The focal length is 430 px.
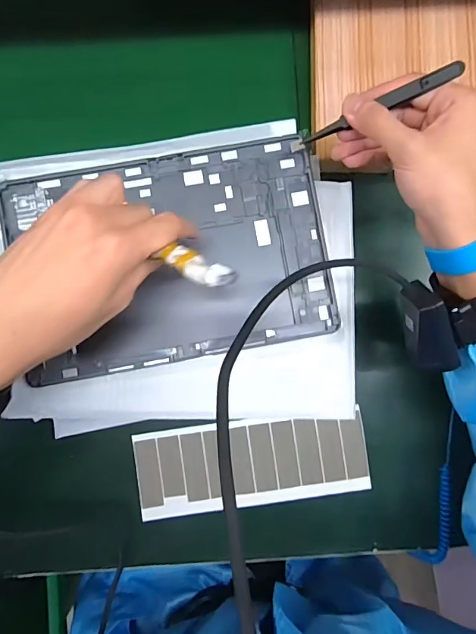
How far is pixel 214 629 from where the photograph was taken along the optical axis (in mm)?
387

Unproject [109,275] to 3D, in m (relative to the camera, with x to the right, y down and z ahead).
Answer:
(-0.070, -0.022, 0.231)

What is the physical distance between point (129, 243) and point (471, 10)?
0.425 m

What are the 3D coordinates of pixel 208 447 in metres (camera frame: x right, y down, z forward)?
(-0.028, 0.125, 0.407)

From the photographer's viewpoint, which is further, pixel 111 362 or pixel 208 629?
pixel 208 629

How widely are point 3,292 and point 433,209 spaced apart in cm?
26.7

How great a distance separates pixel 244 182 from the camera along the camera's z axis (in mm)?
356

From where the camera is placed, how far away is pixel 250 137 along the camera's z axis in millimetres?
360

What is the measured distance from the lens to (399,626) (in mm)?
295

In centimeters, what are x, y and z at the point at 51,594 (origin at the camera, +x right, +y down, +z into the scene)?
(-23.4, 34.9, 53.2)

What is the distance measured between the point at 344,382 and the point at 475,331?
0.345 ft

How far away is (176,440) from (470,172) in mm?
326

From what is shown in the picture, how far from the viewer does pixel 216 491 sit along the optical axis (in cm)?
40.3

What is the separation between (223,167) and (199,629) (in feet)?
1.391

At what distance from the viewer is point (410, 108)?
0.306 m

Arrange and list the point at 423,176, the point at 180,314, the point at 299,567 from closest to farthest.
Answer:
1. the point at 423,176
2. the point at 180,314
3. the point at 299,567

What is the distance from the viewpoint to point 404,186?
0.292 m

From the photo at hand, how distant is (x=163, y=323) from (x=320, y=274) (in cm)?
13.7

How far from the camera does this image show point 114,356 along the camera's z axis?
348mm

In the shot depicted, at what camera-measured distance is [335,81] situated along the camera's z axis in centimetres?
40.5

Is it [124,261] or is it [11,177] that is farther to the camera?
[11,177]

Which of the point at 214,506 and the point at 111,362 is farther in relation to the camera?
the point at 214,506

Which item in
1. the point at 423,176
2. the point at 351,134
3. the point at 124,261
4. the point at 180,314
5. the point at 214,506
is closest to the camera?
the point at 124,261
